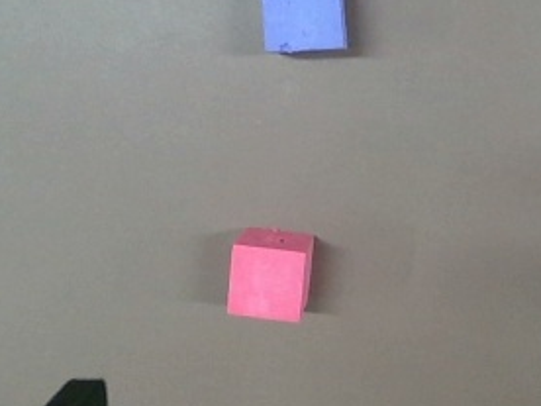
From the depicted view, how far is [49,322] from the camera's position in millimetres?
724

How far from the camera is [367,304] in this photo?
0.68 m

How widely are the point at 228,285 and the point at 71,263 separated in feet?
0.46

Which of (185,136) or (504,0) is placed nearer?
(504,0)

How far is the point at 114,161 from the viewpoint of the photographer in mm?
688

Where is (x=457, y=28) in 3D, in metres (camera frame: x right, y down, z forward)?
(0.158, -0.148, 0.620)

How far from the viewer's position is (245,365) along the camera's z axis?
0.70 metres

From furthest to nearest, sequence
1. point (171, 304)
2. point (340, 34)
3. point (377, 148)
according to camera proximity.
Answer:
point (171, 304) → point (377, 148) → point (340, 34)

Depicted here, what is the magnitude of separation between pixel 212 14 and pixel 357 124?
15.5cm

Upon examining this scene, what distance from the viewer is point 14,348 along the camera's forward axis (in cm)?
73.4

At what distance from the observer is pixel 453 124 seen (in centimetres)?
63.5

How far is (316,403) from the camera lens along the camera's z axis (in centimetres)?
69.9

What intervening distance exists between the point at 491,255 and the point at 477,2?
219mm

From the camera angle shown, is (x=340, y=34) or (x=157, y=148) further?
(x=157, y=148)

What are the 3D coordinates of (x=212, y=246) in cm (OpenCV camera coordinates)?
(-4.9, 3.7, 68.8)

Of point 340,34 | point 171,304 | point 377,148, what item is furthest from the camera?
point 171,304

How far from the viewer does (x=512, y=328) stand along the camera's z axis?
2.158 ft

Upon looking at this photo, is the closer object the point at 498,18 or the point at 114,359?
the point at 498,18

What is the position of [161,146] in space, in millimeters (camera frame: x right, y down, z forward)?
(-92, -51, 679)

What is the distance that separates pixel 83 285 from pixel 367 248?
256 mm

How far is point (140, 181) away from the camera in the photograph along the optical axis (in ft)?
2.26

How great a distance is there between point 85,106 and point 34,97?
0.149ft

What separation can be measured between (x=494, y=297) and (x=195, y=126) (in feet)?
0.99
